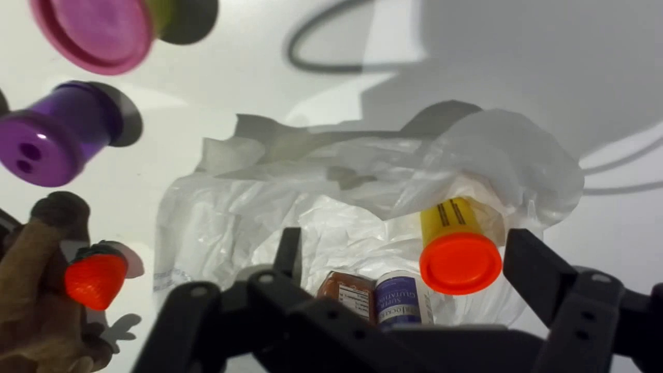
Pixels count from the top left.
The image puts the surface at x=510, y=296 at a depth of 28.4 cm.
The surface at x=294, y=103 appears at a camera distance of 24.3 cm.
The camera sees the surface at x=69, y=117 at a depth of 21.8 cm.
